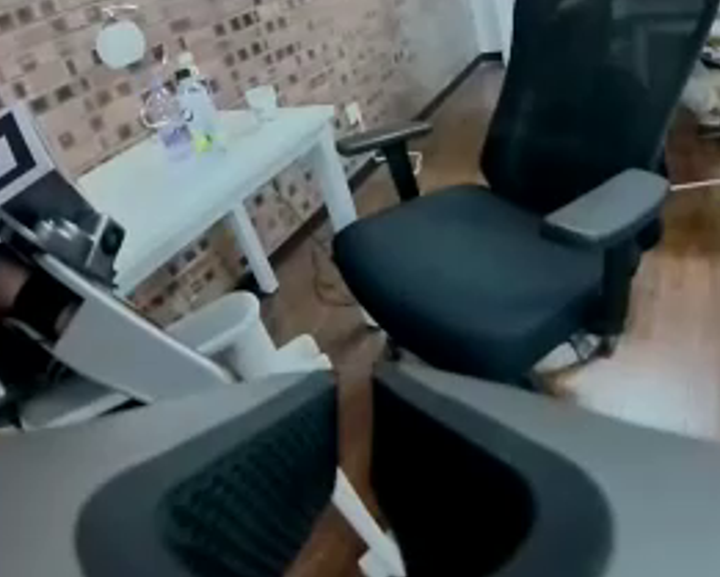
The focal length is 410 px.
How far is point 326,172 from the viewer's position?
102.5 centimetres

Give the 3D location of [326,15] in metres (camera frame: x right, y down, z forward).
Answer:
(-0.153, -1.217, 1.585)

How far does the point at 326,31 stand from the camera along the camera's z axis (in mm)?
1624

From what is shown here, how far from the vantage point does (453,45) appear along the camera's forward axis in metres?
2.61

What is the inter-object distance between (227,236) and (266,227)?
0.656 feet

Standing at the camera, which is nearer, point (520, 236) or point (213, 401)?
point (213, 401)

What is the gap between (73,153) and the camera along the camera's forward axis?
3.234 feet

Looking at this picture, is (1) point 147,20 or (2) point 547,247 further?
(1) point 147,20

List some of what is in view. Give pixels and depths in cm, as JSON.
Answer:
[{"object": "dustpan", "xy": [224, 335], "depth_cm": 20.1}]

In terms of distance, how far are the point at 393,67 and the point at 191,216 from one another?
6.056ft

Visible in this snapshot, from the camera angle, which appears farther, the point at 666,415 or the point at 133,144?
the point at 133,144

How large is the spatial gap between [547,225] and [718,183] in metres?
1.55

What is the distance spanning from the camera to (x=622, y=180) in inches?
20.03

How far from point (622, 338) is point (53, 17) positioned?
5.975ft

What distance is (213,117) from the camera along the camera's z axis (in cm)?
73.4

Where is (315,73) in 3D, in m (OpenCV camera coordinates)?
(-0.199, -0.935, 1.641)

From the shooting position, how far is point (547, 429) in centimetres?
8.5

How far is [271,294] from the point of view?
1.64 m
